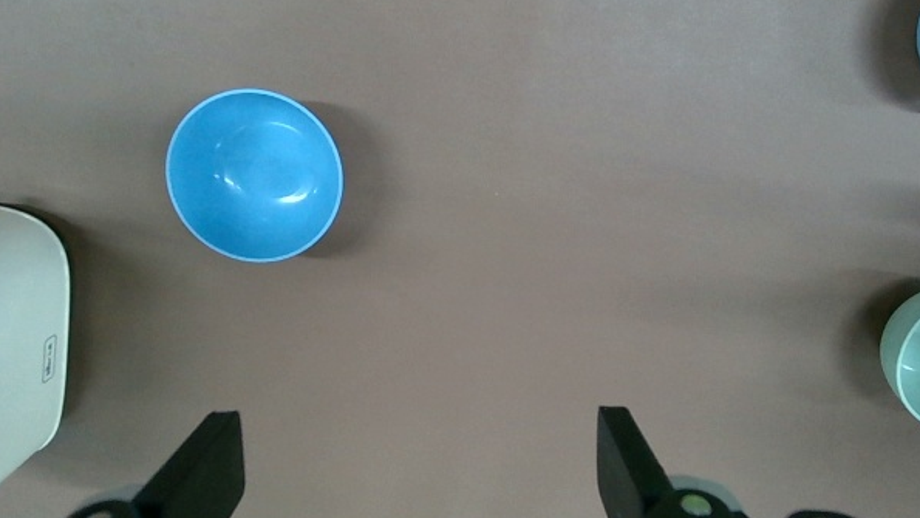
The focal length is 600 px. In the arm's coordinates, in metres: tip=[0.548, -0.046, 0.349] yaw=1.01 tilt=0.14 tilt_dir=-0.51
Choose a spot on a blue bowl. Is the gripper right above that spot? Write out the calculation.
Blue bowl: pixel (252, 177)
Spot straight below the gripper: (445, 173)
Offset right in the picture ≈ -0.162 m
Offset up in the picture ≈ 0.002 m
Picture right, in the arm's axes = (cos(yaw), sin(yaw)) = (cos(1.01), sin(1.01)) = (0.532, 0.847)
Picture up, in the arm's axes = (-sin(yaw), cos(yaw)) = (-0.847, 0.532)
Move = offset right · picture right + offset up · picture up = -0.162 · (0.532, 0.847) + 0.002 · (-0.847, 0.532) = (-0.088, -0.136) m
Goal = tip + move = (0.548, -0.046) + (-0.088, -0.136) = (0.460, -0.182) m
Length of the move = √((-0.088)² + (-0.136)²) = 0.162 m
Lined up (within 0.02 m)? 0.162 ≥ 0.02, so no
